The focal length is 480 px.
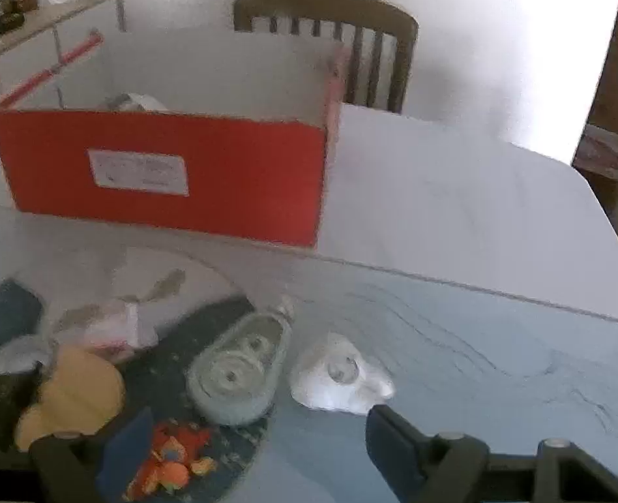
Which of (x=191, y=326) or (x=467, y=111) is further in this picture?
(x=467, y=111)

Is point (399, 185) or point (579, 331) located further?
point (399, 185)

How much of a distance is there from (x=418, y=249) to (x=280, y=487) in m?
0.23

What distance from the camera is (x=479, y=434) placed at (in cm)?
26.6

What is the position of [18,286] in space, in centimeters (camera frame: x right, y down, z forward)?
(-22.3, 2.3, 32.6)

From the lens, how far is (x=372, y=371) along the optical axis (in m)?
0.27

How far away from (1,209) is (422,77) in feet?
3.47

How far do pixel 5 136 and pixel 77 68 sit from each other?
148mm

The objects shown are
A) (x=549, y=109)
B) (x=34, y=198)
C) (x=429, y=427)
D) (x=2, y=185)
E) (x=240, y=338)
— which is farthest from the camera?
(x=549, y=109)

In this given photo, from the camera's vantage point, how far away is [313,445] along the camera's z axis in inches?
10.03

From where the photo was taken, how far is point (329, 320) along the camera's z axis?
32.7 centimetres

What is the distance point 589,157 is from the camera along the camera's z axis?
2276mm

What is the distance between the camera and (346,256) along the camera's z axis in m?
0.38

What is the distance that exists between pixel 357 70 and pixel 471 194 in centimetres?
79.8

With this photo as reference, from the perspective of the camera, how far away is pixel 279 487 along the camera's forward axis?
234mm

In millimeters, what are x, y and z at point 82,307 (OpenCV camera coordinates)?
(-160, 38, 316)

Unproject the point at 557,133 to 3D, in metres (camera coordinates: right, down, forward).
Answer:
(0.683, -0.334, 1.185)

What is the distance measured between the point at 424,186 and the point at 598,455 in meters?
0.29

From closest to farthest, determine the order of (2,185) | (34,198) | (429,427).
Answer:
(429,427) < (34,198) < (2,185)

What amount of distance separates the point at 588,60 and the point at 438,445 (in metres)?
1.29

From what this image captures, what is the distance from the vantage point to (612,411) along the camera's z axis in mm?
282

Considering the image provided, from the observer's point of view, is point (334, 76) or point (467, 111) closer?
point (334, 76)

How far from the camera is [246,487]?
232mm
